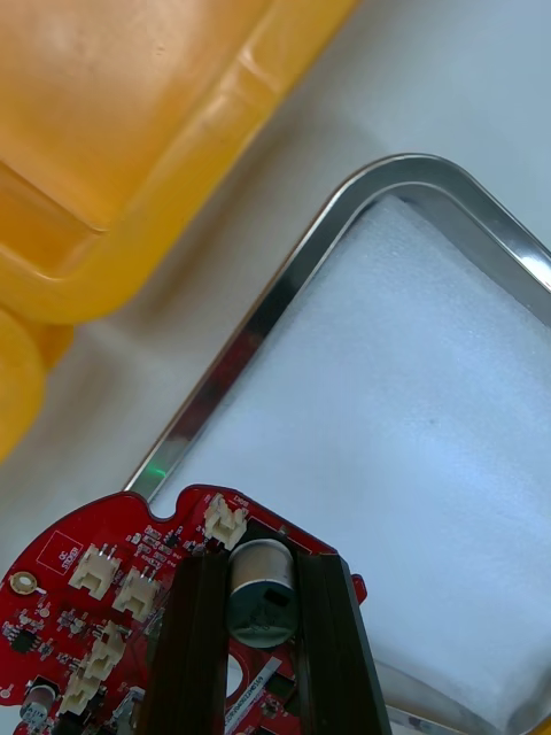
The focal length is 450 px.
camera range to pixel (465, 51):
18 cm
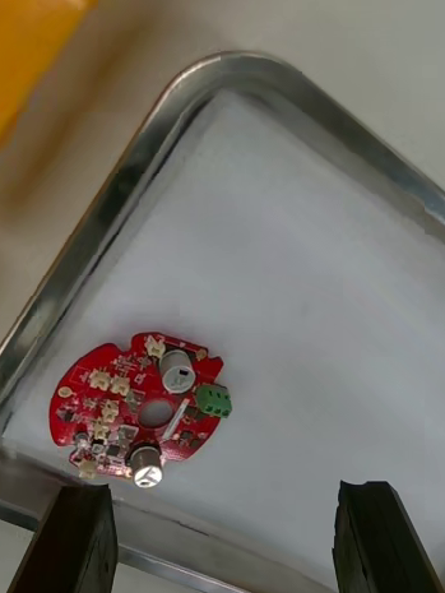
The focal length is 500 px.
camera range to the board at (143, 412):
27 cm
